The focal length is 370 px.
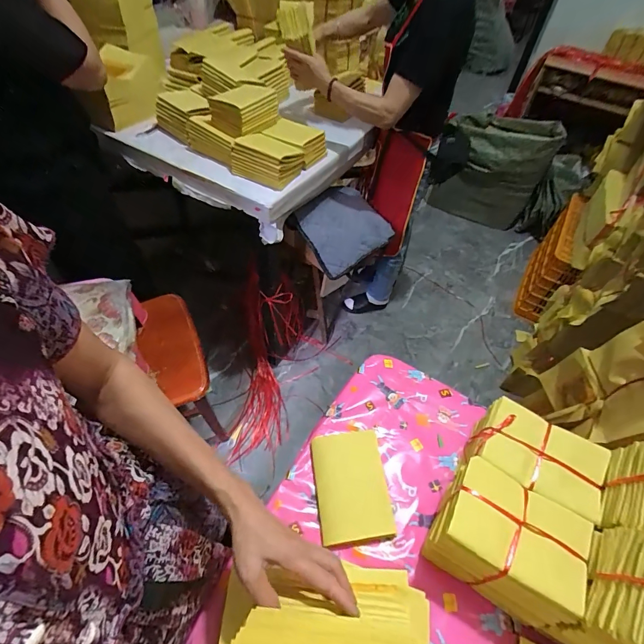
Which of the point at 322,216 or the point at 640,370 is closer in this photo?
the point at 640,370

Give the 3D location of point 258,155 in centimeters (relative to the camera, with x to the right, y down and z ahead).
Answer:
(-16.6, -43.3, 95.3)

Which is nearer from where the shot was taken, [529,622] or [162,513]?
[162,513]

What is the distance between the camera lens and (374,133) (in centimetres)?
113.6

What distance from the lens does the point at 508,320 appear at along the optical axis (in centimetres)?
181.4

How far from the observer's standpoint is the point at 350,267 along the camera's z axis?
119.1 cm

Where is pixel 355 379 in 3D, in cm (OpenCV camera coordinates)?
(6.8, 11.6, 73.9)

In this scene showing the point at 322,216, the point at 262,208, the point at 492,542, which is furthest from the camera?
the point at 322,216

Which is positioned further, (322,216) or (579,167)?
(579,167)

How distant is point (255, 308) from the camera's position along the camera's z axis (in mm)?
1513

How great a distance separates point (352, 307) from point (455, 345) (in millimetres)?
513

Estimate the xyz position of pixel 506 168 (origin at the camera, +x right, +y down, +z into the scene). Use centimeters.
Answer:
(94.0, -78.1, 186.0)

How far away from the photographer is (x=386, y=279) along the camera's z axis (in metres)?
1.651

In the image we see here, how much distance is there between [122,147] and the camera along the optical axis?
1118 millimetres

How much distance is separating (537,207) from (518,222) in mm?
191

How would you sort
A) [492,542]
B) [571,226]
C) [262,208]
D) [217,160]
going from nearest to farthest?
[492,542] → [262,208] → [217,160] → [571,226]

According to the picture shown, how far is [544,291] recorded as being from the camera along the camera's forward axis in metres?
1.651

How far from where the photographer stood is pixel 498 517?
0.478m

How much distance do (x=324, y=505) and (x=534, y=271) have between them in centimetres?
166.2

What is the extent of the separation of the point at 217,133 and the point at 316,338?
3.055ft

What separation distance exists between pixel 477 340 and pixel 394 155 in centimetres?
93.9

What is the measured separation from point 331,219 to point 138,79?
2.551 feet

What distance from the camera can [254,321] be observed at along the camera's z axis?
1.525 metres
